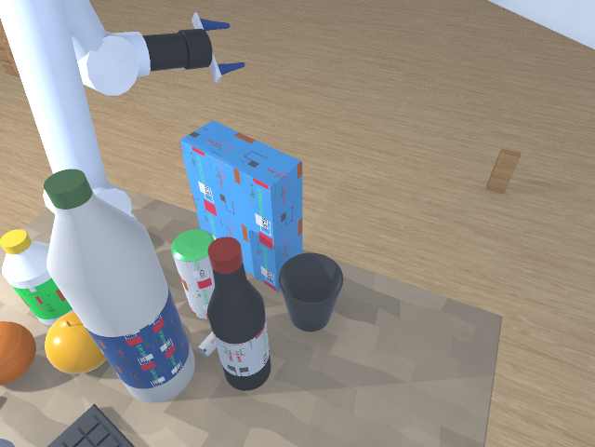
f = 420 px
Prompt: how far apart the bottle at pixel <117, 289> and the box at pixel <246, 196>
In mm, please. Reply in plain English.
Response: About 209 mm.

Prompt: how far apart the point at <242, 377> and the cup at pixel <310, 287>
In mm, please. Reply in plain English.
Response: About 164 mm.

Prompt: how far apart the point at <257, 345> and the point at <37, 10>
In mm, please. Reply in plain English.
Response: About 426 mm.

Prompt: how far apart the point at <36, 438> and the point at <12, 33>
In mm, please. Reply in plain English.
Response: About 453 mm.

